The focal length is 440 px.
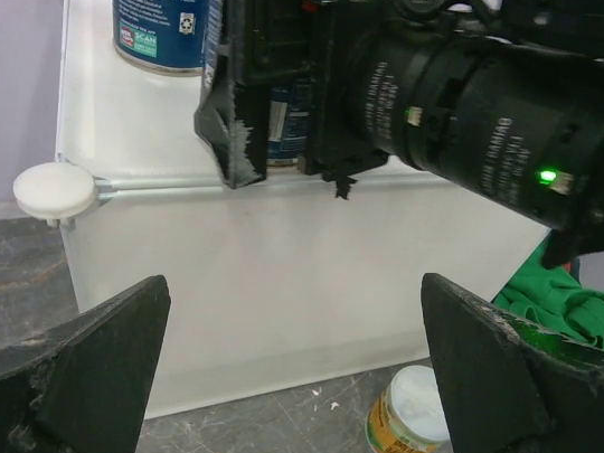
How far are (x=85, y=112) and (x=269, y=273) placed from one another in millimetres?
160

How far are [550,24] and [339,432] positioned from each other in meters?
0.447

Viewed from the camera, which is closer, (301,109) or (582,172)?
(582,172)

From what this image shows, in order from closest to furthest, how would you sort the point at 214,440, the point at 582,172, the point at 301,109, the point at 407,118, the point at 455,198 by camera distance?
the point at 582,172
the point at 407,118
the point at 301,109
the point at 455,198
the point at 214,440

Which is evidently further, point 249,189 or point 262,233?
point 262,233

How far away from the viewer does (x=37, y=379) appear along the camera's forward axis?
73 millimetres

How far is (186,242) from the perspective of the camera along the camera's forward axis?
10.55 inches

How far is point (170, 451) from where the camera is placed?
422mm

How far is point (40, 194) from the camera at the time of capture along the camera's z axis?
0.206 metres

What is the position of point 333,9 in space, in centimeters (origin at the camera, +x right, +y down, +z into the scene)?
(1.2, -8.4, 16.8)

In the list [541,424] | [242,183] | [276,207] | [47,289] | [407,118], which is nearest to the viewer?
[541,424]

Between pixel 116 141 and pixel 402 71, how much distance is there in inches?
6.74

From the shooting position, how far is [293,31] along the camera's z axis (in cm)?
17.9

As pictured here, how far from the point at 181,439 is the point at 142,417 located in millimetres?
356

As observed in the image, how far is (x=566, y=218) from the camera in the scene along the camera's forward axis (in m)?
0.142

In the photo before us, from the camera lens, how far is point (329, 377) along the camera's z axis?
1.657 ft

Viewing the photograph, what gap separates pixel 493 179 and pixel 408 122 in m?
0.039

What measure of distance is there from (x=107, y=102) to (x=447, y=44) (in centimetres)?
21.8

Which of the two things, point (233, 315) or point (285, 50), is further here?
point (233, 315)

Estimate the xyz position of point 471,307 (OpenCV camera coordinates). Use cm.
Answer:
(4.2, 2.0, 10.9)

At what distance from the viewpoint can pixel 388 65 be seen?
0.173m

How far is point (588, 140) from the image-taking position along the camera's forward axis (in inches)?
5.00

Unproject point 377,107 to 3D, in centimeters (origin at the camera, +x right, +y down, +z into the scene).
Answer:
(3.1, -4.8, 17.8)
